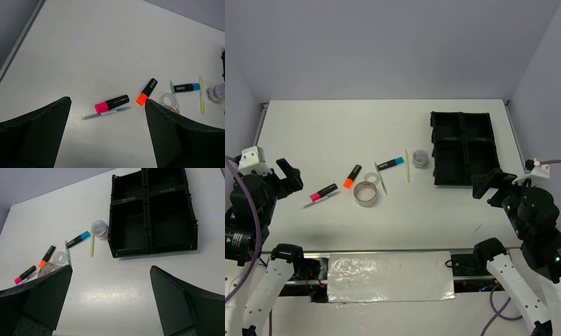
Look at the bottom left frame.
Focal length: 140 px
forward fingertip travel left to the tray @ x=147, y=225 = 0.22 m
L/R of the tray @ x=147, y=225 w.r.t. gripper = Right
